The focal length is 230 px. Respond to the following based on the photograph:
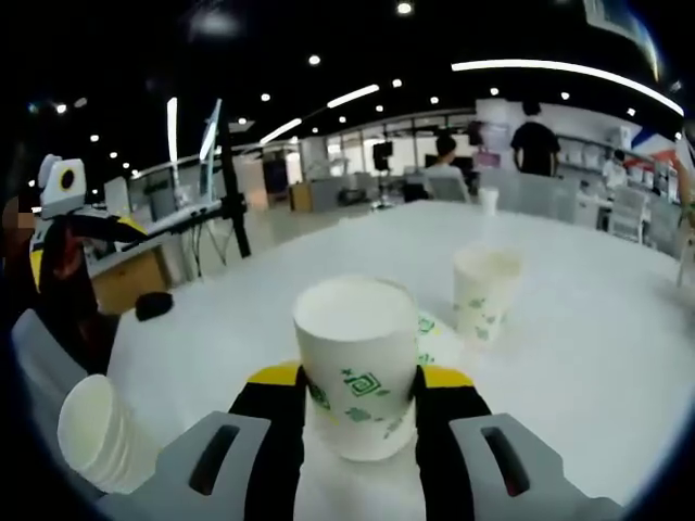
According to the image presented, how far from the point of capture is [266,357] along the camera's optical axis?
0.207 m

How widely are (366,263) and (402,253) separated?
0.079 m

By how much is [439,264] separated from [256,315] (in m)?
0.300

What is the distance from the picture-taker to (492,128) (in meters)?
2.333

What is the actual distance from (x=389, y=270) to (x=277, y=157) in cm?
699.1

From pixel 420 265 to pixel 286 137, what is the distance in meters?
7.224

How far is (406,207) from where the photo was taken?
0.903m

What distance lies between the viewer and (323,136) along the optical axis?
6.087m

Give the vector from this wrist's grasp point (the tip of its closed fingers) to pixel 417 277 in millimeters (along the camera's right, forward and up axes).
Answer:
(81, 216, 33)

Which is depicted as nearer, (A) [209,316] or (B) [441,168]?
(A) [209,316]

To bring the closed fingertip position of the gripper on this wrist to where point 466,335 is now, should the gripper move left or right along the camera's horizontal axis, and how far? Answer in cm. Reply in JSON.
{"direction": "right", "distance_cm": 9.9}

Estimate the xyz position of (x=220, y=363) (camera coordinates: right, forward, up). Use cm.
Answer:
(-14.3, 19.6, -10.6)

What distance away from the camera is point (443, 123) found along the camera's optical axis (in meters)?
5.358

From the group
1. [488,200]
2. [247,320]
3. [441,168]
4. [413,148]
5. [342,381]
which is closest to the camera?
[342,381]

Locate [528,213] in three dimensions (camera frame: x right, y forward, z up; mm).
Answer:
(752, 793, 216)

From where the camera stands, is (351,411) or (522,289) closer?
(351,411)

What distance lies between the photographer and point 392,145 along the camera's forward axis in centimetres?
463.2

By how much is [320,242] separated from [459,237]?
0.334m

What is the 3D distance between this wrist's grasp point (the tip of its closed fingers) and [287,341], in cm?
13.9

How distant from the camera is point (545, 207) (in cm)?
73.2

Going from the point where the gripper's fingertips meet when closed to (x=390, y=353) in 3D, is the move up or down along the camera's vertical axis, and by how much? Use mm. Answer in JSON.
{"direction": "up", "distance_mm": 22}

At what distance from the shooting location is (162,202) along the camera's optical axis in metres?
4.678

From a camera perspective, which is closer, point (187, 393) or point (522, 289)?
point (187, 393)

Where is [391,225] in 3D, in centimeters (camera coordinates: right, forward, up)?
(9.9, 65.3, 10.7)

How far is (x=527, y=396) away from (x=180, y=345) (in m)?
0.373

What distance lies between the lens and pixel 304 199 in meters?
5.776

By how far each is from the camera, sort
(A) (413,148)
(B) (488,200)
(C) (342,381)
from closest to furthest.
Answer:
(C) (342,381) < (B) (488,200) < (A) (413,148)
